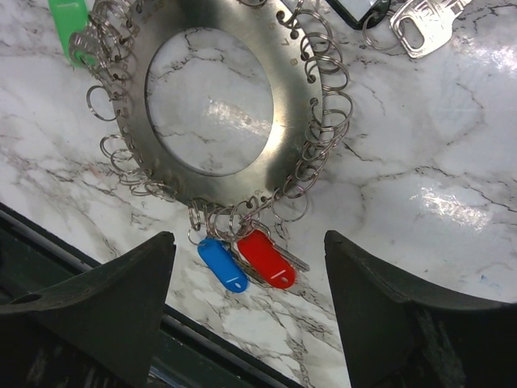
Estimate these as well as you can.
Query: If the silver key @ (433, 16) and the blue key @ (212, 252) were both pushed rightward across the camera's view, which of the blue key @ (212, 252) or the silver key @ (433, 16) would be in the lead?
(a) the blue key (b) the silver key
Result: (b) the silver key
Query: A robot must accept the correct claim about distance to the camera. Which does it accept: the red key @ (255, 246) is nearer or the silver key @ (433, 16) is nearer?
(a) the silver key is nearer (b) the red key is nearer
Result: (a) the silver key is nearer
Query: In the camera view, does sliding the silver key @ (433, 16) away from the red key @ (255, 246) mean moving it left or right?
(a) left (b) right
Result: (b) right
